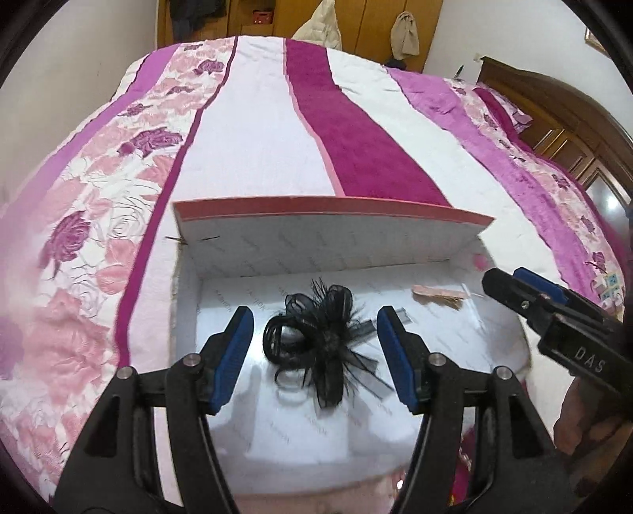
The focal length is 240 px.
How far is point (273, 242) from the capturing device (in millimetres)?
170

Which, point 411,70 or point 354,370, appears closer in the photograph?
point 354,370

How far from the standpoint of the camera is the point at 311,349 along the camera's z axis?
14.4 cm

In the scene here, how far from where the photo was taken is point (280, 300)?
0.629 feet

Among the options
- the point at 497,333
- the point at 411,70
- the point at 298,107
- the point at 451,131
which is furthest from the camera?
the point at 411,70

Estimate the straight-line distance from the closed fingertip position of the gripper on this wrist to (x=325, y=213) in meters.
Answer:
0.065

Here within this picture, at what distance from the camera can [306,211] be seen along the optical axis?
0.150 meters

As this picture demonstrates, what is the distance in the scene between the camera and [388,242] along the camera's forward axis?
201 mm

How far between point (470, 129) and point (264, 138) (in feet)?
2.919

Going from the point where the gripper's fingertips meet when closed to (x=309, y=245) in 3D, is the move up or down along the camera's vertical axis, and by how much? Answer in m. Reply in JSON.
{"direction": "up", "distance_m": 0.040}

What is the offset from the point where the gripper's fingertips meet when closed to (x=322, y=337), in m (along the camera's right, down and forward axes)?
(0.007, 0.018, 0.013)

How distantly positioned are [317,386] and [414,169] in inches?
14.37

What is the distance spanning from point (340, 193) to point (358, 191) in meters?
0.026

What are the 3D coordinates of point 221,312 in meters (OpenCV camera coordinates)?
(-0.070, 0.047, 0.176)

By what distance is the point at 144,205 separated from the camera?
217mm

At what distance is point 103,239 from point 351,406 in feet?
0.887

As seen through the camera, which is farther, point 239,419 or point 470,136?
point 470,136

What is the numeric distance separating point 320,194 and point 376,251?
0.356 feet

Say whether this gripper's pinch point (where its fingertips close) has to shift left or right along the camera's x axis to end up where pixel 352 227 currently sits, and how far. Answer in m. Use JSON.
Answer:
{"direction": "right", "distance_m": 0.029}

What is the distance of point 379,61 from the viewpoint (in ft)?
5.964

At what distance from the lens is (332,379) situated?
137 millimetres

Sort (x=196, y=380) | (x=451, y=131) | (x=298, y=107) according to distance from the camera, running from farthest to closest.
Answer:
(x=451, y=131), (x=298, y=107), (x=196, y=380)

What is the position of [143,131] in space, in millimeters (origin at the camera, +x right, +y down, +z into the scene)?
(-314, -224, 328)

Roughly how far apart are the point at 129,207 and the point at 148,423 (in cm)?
24.1

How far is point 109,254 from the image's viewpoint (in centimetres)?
17.1

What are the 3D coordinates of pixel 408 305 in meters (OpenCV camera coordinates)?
(0.089, 0.050, 0.209)

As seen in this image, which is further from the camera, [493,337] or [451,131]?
[451,131]
